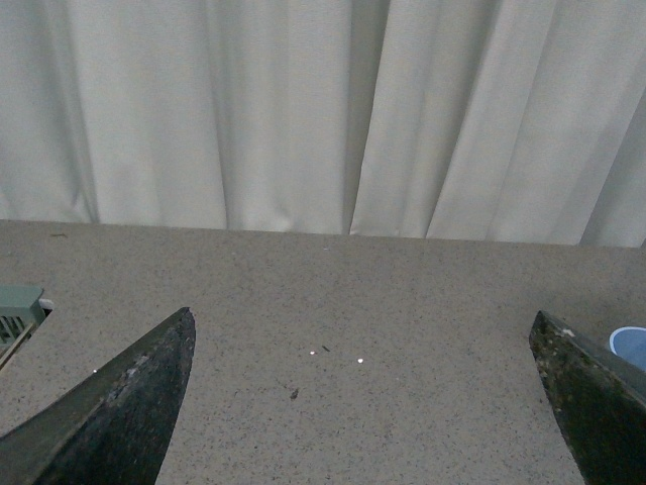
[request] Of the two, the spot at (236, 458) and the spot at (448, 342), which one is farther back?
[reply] The spot at (448, 342)
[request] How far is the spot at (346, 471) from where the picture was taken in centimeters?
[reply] Around 34.4 centimetres
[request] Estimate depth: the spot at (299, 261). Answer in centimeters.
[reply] Around 59.7 centimetres
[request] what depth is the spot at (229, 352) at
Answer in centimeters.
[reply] Around 44.5 centimetres
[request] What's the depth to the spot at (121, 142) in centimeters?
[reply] Around 57.8 centimetres
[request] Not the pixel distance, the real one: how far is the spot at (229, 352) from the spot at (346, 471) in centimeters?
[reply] Around 17.7 centimetres
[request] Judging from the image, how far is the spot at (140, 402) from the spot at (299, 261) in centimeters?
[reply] Around 52.3 centimetres
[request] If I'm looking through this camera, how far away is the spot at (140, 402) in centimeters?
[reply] Around 7.4 centimetres
